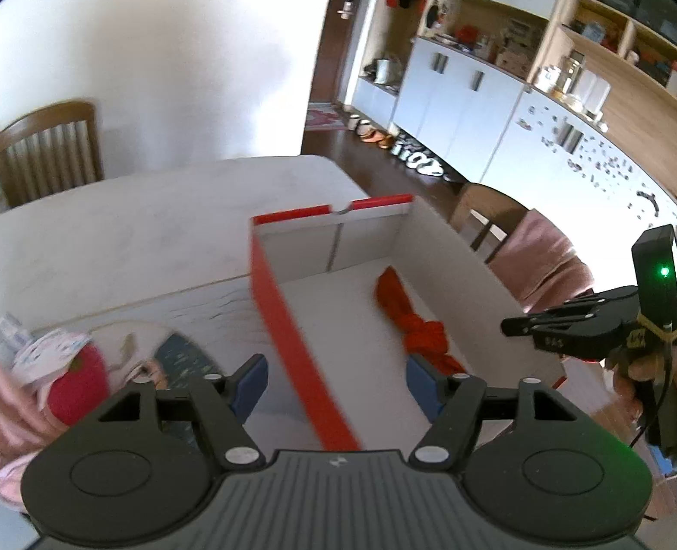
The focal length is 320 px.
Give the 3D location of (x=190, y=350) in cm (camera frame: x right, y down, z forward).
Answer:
(-15.3, 7.8, 30.4)

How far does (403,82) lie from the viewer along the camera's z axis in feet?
7.189

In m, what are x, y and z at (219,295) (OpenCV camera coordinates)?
(-0.138, 0.024, 0.357)

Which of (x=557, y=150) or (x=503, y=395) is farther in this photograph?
(x=557, y=150)

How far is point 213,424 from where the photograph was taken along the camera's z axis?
0.068 meters

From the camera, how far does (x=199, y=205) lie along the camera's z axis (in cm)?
45.4

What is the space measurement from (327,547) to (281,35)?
1325 millimetres

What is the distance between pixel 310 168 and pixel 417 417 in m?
0.463

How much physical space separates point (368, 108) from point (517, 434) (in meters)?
3.043

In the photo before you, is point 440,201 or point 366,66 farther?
point 366,66

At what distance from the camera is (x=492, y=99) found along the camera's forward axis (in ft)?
5.319

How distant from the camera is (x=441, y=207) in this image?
2.052 meters

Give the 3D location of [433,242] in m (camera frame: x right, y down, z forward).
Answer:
(0.112, -0.038, 0.368)

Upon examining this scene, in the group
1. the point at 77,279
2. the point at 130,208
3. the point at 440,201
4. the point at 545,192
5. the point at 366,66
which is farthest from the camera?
the point at 366,66

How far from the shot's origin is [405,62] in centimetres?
230.9

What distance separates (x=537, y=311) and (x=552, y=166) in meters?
1.356

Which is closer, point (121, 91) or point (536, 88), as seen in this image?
point (121, 91)

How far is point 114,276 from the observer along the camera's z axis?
1.112 ft

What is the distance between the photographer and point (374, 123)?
8.607ft

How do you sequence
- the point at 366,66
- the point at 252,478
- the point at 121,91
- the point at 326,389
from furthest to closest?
the point at 366,66, the point at 121,91, the point at 326,389, the point at 252,478

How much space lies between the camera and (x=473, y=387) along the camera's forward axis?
88mm

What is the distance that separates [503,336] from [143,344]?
0.380 metres

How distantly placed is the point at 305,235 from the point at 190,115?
3.344 ft
